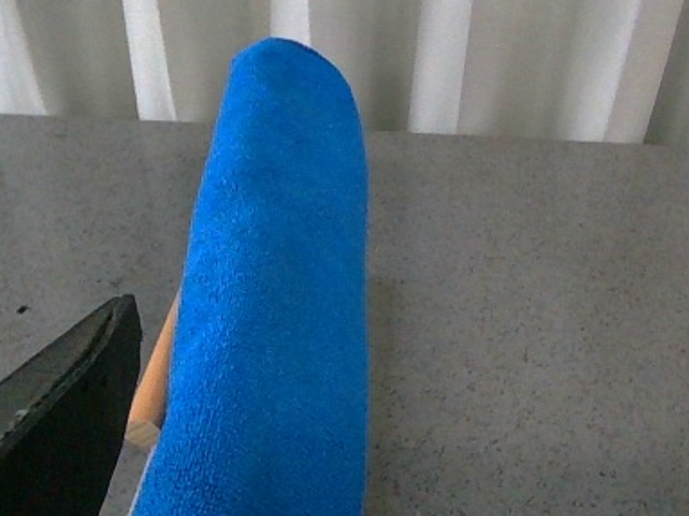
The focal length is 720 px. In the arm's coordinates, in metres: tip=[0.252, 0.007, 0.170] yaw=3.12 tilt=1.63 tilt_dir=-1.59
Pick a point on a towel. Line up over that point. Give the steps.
Towel: pixel (272, 328)
Spot straight below the gripper: below the picture
Error right in the picture ≈ -0.039 m
Error up in the picture ≈ 0.144 m
Picture right, in the arm's axes = (cos(yaw), sin(yaw)) = (cos(3.12), sin(3.12)) = (-1.000, 0.022)
Picture up, in the arm's axes = (-sin(yaw), cos(yaw)) = (-0.022, -1.000)
Move = error right × picture right + error up × picture up = -0.039 × (-1.000, 0.022) + 0.144 × (-0.022, -1.000) = (0.036, -0.145) m
Target = tip + move = (0.252, 0.007) + (0.036, -0.145) = (0.288, -0.138) m
Distance to move = √(0.036² + (-0.145)²) = 0.149 m
Lined up to begin with (within 0.02 m)? 0.149 ≥ 0.02, so no
